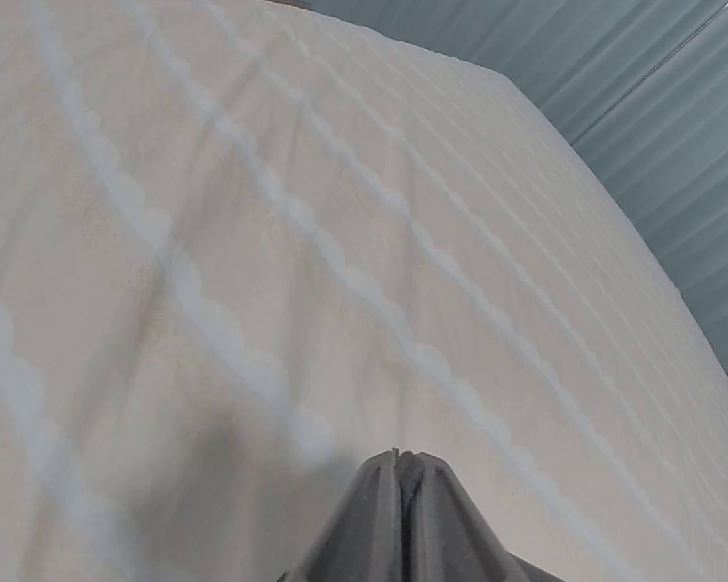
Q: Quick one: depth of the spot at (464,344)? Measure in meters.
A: I'd estimate 0.204 meters.
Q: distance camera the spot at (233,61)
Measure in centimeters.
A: 23.6 centimeters.
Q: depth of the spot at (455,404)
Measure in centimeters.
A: Around 17.7 centimeters.
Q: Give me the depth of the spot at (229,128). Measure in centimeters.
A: The camera is 19.8 centimeters from the spot at (229,128).
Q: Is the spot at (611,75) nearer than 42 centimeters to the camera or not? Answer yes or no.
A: No
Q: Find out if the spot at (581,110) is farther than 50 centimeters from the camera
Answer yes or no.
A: Yes
